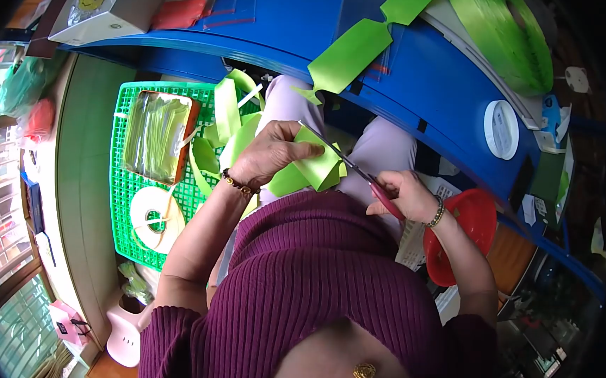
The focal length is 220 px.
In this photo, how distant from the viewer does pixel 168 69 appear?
70.2cm

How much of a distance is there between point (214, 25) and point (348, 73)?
23.6cm

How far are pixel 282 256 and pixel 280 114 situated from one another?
0.954ft

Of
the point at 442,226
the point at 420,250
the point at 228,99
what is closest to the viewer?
the point at 442,226

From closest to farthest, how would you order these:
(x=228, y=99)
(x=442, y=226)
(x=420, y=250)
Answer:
(x=442, y=226) → (x=228, y=99) → (x=420, y=250)

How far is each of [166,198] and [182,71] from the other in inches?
21.84

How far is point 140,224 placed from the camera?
0.569m

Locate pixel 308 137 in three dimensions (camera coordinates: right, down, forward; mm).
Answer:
(8, -65, 270)

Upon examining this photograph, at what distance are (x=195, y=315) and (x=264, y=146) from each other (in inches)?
7.99

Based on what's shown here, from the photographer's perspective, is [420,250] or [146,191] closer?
[146,191]

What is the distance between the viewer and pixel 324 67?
29.0 centimetres

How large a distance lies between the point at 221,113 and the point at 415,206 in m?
0.485

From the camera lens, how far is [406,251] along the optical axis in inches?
25.50

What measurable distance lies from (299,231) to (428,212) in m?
0.187

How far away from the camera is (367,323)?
0.158 meters

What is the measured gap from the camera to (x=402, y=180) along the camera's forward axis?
29.2cm

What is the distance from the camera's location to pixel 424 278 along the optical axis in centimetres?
65.9

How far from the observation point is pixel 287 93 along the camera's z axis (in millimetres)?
399

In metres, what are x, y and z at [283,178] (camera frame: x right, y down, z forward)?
(-0.036, -0.019, 0.411)

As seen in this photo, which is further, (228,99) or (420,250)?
(420,250)

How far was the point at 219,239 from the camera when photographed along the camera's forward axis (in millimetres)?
272

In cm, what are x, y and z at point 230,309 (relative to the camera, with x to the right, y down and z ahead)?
(-6.1, 10.2, 15.6)
